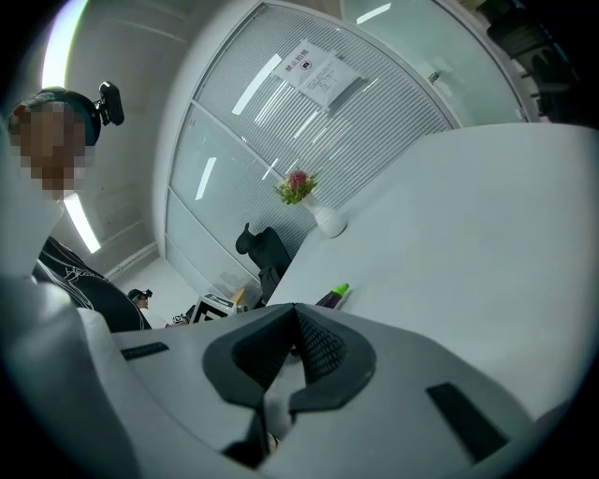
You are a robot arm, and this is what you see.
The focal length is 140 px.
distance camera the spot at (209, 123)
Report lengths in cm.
106.5 cm
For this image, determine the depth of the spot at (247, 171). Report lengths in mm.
1208 mm
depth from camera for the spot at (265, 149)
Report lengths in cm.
104.7 cm
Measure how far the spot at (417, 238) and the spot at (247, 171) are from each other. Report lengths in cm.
134.2 cm
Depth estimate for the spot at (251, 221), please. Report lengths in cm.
148.0 cm
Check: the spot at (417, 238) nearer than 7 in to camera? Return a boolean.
false
